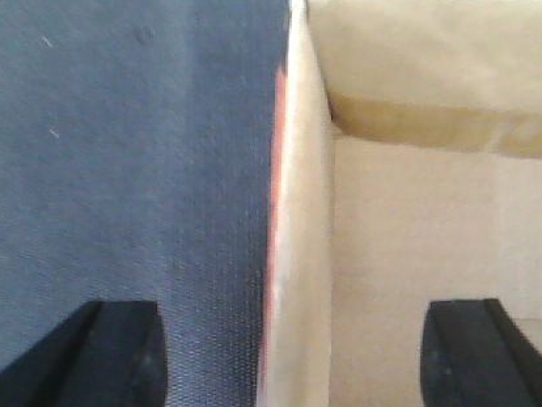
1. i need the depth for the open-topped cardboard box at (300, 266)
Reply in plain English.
The distance between the camera and the open-topped cardboard box at (300, 266) comes out to 5.8 inches.
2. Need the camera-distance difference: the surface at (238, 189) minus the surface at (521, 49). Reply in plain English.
With the surface at (521, 49) set to zero depth, the surface at (238, 189) sits at 4.2 inches.
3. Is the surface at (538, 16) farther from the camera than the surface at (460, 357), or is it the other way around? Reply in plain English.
Of the surface at (538, 16) and the surface at (460, 357), the camera is farther from the surface at (538, 16).
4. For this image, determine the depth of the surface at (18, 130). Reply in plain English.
Relative to the camera, the surface at (18, 130) sits at a depth of 11.9 inches.
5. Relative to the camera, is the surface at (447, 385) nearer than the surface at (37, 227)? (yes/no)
Yes
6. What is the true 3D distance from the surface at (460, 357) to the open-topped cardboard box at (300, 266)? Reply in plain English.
The direct distance between the surface at (460, 357) and the open-topped cardboard box at (300, 266) works out to 2.3 inches.
